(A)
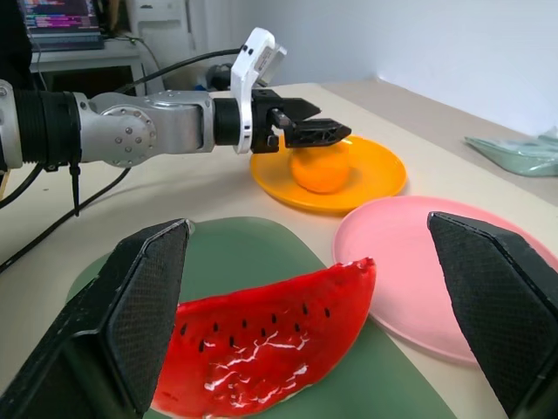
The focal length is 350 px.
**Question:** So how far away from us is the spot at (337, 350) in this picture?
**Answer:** Roughly 21.0 centimeters.

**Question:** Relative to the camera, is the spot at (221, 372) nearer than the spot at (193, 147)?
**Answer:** yes

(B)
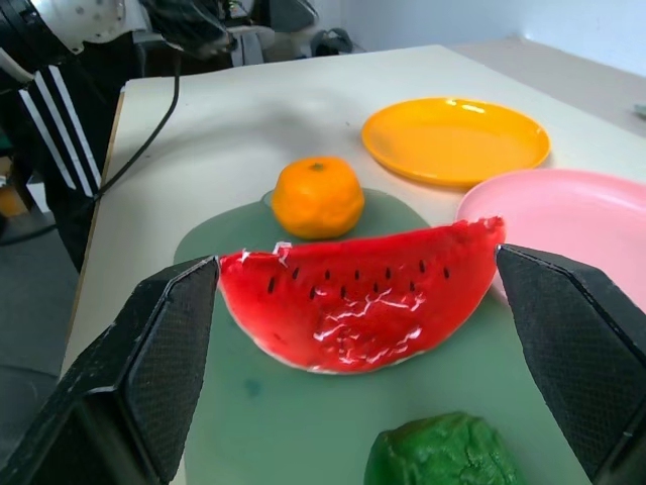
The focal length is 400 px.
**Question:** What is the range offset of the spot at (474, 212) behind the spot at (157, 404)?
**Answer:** That's about 27.2 centimeters.

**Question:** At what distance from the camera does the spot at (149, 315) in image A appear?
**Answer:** I'd say 7.1 centimeters.

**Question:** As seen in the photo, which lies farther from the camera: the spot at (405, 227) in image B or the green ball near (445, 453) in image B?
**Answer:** My answer is the spot at (405, 227) in image B.

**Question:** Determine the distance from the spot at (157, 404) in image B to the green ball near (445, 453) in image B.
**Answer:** Looks like 12.7 centimeters.

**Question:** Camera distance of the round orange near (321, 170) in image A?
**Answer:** Maybe 39.0 centimeters.

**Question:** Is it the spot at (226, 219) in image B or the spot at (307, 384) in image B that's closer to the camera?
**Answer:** It's the spot at (307, 384) in image B.

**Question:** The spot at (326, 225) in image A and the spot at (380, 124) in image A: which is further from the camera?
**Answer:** The spot at (380, 124) in image A is further.

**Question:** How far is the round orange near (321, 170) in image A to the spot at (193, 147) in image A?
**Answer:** That's roughly 14.2 centimeters.

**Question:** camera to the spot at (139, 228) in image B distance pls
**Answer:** That's 34.9 centimeters.

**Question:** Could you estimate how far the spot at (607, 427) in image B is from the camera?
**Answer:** Approximately 6.3 centimeters.

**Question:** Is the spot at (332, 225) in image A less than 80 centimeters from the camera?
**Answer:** yes

